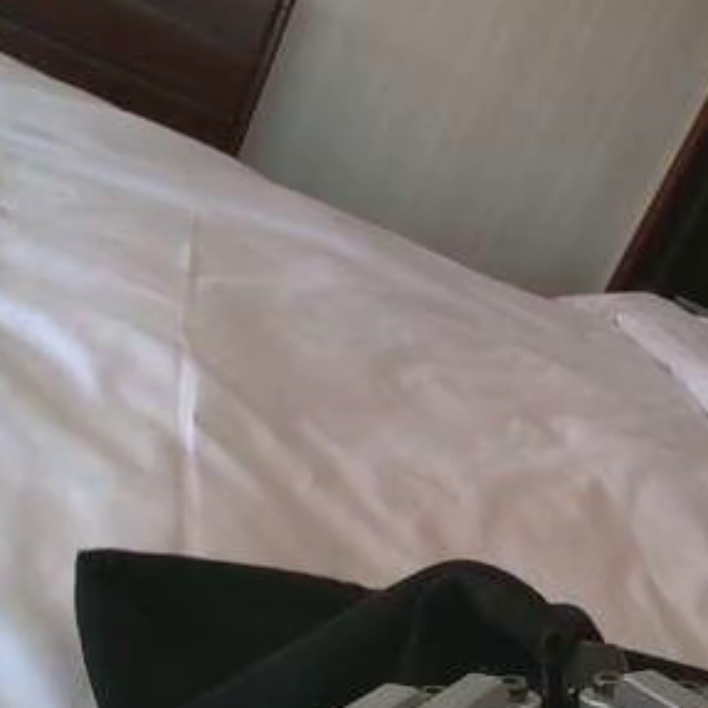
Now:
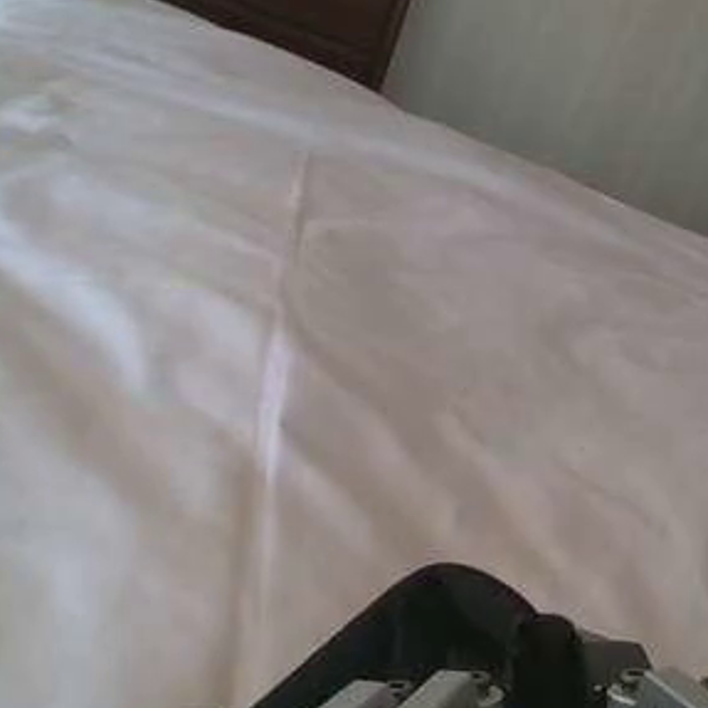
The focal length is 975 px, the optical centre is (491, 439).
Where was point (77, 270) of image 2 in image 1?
[37, 312]
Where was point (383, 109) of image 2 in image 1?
[253, 182]
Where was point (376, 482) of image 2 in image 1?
[258, 457]
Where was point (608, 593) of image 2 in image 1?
[413, 531]
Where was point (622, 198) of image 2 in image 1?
[468, 252]
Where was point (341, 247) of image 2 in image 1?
[225, 298]
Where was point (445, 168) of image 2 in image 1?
[304, 234]
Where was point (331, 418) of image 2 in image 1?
[227, 416]
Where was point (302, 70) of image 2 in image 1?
[182, 145]
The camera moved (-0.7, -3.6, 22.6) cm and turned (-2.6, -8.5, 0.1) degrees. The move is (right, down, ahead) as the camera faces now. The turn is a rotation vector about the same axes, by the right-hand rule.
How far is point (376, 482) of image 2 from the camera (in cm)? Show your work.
Match in image 1: (258, 457)
Lens distortion: small
Without the rotation = (258, 457) rotated by (2.6, 8.5, -0.1) degrees = (407, 413)
Shift in y = 413 - 482 = -69 px
Pixels from centre = 413 - 439 = -26 px
Depth = (focal length × move down - pixels from centre × move ahead) / shift = (975 × (-3.6) - (-26) × 22.6) / (-69) = (-3510 - (-587.6)) / (-69) = -2922.4 / (-69) = 42.4 cm
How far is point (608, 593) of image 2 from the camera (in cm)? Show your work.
Match in image 1: (413, 531)
Lens distortion: small
Without the rotation = (413, 531) rotated by (2.6, 8.5, -0.1) degrees = (558, 486)
Shift in y = 486 - 593 = -107 px
Pixels from centre = 486 - 439 = 47 px
Depth = (focal length × move down - pixels from centre × move ahead) / shift = (975 × (-3.6) - 47 × 22.6) / (-107) = (-3510 - 1062.2) / (-107) = -4572.2 / (-107) = 42.7 cm
